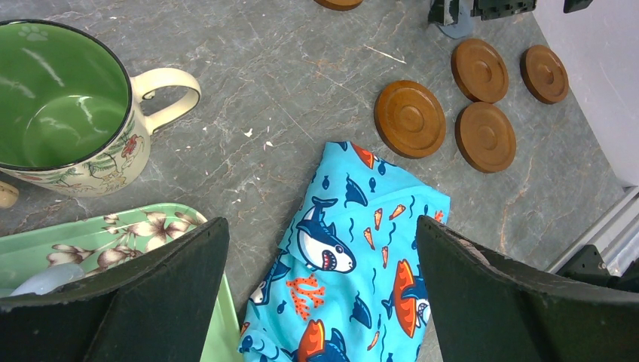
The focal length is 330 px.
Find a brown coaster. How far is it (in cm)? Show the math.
Location: (409, 112)
Edge pixels: (391, 83), (427, 154)
Size in pixels = √((427 − 391)² + (154 − 83)²) = 80 px
Actual size ≈ 10.7 cm
Distance from the camera = focal length × actual size ÷ size in pixels = 330 × 10.7 ÷ 80 = 44.1 cm
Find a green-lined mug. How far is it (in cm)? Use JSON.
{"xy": [76, 132], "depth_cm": 29.4}
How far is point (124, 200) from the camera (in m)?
0.304
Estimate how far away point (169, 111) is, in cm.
30.7
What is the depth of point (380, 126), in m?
0.416
